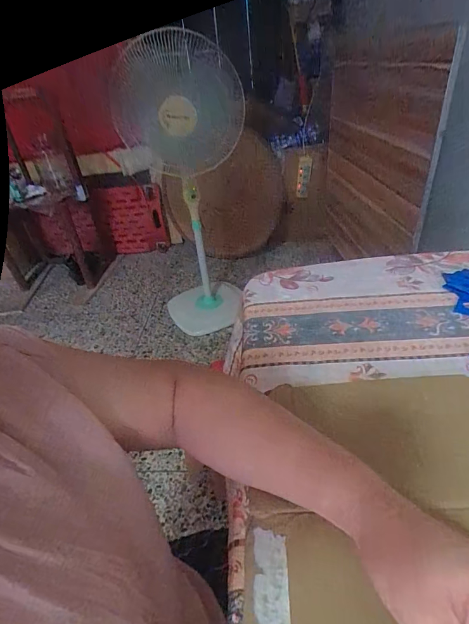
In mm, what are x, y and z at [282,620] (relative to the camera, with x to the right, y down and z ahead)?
(31, 202, 236)

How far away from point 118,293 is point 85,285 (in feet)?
0.768

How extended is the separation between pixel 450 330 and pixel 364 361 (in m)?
0.120

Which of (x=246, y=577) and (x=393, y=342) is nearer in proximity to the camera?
(x=246, y=577)

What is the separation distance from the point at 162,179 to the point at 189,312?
3.328 ft

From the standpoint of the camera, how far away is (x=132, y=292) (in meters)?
2.164

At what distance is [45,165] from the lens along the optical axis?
6.791ft

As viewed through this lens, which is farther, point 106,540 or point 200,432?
point 200,432

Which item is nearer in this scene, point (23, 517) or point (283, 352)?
point (23, 517)

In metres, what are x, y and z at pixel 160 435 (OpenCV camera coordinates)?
(-0.066, 0.109, 0.319)

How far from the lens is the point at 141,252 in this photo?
2.592m

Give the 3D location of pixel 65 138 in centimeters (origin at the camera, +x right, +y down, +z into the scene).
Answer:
(-93.4, -96.3, 199.8)

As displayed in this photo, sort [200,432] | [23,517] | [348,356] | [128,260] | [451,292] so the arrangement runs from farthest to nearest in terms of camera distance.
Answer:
[128,260], [451,292], [348,356], [200,432], [23,517]

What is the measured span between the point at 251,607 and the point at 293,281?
41.5cm

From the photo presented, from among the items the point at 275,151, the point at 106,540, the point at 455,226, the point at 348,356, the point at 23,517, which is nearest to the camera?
the point at 23,517

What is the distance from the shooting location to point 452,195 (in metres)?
1.149

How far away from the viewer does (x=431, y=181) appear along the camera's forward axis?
1.140 metres

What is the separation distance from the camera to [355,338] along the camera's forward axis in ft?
1.482

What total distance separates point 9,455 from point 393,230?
1.326 m

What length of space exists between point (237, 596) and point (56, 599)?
124 millimetres

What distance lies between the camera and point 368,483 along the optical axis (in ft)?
0.765

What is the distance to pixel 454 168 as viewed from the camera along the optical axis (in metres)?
1.063

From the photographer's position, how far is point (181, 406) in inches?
12.60
